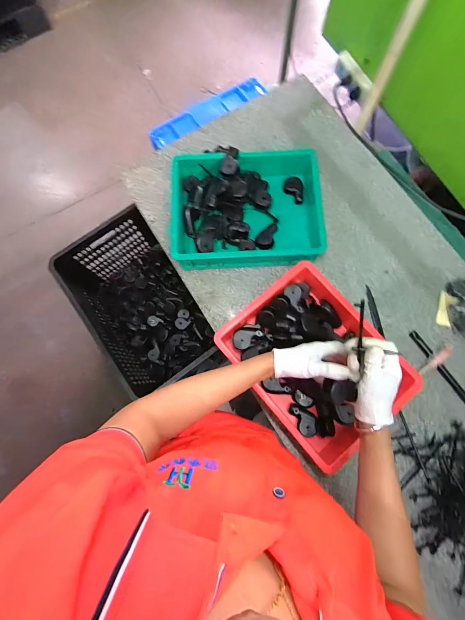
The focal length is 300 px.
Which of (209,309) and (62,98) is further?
(62,98)

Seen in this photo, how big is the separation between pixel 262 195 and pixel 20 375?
144.1cm

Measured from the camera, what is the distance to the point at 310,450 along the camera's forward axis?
22.17 inches

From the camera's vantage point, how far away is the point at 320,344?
508mm

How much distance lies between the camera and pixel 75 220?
1674 millimetres

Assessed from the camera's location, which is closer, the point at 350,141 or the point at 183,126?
the point at 350,141

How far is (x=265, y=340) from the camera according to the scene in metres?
0.655

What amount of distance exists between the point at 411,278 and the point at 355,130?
1.367 feet

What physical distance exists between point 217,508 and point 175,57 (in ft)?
7.041

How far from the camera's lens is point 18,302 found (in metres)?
1.509

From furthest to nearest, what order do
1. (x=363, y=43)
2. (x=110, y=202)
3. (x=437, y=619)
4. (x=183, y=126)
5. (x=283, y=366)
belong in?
1. (x=110, y=202)
2. (x=183, y=126)
3. (x=363, y=43)
4. (x=437, y=619)
5. (x=283, y=366)

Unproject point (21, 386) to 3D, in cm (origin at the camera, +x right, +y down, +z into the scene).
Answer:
(-101.4, 36.8, 146.2)

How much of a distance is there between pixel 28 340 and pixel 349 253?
1510 millimetres

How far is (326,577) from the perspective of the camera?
0.704 ft

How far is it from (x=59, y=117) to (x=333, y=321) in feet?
6.159

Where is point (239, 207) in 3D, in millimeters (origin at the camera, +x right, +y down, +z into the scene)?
(18, -250, 744)

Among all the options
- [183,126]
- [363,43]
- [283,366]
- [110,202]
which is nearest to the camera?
[283,366]

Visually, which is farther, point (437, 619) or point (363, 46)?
point (363, 46)

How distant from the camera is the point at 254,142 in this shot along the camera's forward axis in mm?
792

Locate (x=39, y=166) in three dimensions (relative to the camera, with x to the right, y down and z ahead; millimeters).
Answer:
(-1080, -801, 1706)

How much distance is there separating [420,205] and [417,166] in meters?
0.438

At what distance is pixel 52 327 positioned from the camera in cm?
151.7

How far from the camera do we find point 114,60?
1.701m
